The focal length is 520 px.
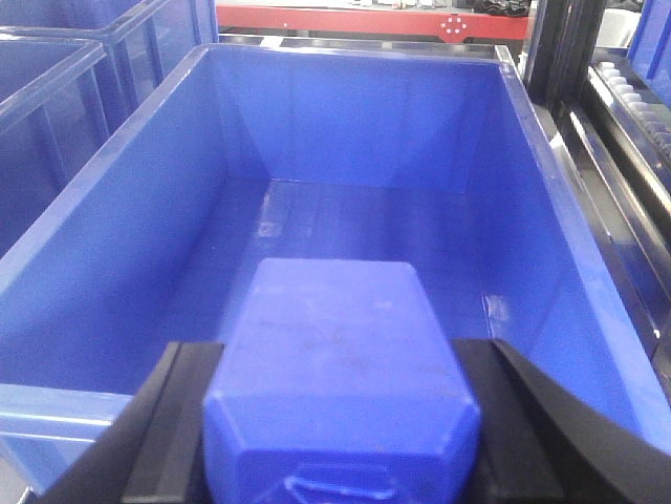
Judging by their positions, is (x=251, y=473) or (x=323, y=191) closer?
(x=251, y=473)

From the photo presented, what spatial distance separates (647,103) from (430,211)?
51.6 cm

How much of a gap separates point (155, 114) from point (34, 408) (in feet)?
0.982

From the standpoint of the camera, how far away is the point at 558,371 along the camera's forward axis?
1.083 ft

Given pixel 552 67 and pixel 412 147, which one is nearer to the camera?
pixel 412 147

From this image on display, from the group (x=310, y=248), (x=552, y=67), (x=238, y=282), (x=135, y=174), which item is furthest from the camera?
(x=552, y=67)

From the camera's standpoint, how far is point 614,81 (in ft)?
3.113

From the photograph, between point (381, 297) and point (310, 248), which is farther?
point (310, 248)

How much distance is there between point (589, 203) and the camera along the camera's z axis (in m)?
0.619

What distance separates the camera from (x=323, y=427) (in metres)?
0.068

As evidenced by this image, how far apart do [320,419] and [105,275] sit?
36.3 cm

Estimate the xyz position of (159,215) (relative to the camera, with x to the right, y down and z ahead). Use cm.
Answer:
(-16.1, -1.8, 47.9)

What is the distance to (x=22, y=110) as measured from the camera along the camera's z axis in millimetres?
472

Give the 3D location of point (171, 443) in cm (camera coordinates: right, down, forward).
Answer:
(-2.4, 3.0, 7.6)

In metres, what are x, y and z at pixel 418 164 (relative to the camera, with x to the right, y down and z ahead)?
(0.105, -0.089, 0.657)

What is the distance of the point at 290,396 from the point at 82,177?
1.175 feet

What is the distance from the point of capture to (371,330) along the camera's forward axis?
8.8 centimetres

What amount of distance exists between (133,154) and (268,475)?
0.406 m

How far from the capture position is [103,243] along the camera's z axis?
385 millimetres

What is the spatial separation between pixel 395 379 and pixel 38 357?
31.5 cm

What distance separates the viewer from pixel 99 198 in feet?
1.243

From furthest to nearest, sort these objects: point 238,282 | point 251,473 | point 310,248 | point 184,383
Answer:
point 310,248, point 238,282, point 184,383, point 251,473

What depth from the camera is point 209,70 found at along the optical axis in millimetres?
596
